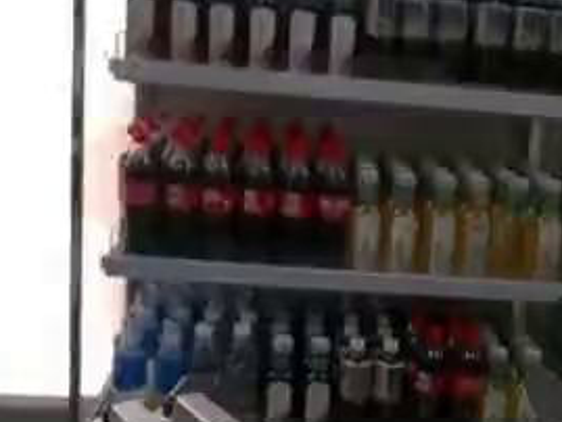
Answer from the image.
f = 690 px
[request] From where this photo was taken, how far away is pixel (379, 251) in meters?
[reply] Along the camera's viewing axis, pixel (379, 251) is 1.32 m out.
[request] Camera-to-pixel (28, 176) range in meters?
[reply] The depth at pixel (28, 176) is 1.96 m.
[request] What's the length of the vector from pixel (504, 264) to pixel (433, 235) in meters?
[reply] Going straight from pixel (504, 264) to pixel (433, 235) covers 0.16 m.
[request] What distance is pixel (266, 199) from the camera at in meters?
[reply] Looking through the camera, pixel (266, 199) is about 1.30 m away.
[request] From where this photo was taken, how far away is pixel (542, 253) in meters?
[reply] Pixel (542, 253) appears at a camera distance of 1.31 m.
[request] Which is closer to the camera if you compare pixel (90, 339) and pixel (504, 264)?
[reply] Between pixel (504, 264) and pixel (90, 339), the nearer to the camera turns out to be pixel (504, 264).
